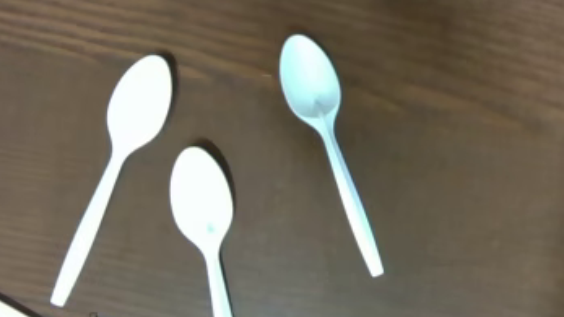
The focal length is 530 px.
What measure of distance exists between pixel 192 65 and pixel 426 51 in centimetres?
16.4

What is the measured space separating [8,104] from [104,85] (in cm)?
6.2

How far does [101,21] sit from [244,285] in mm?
205

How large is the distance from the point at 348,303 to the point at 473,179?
0.394 ft

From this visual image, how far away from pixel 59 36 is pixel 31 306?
0.178m

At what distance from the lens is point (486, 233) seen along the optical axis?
34.4cm

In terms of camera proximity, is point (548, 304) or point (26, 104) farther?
point (26, 104)

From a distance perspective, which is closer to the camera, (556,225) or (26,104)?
(556,225)

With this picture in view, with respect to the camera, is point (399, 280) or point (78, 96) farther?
point (78, 96)

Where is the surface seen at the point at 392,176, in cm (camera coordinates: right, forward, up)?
(7.6, 35.5, -1.2)

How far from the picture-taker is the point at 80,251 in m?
0.360

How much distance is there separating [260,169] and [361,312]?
11.6 centimetres

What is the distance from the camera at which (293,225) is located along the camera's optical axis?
35.4 centimetres

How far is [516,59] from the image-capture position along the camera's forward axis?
0.363 metres

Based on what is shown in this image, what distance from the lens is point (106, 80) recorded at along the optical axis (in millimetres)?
379

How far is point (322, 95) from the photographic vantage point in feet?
1.178

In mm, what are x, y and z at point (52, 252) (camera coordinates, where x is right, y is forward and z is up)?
(-144, 362, -60)

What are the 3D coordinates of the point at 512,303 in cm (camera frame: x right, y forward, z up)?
(15.6, 33.6, -9.8)

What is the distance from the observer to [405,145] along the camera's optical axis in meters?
0.358

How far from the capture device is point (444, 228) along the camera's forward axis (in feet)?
1.138

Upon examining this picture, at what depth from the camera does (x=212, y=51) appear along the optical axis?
37.8 centimetres
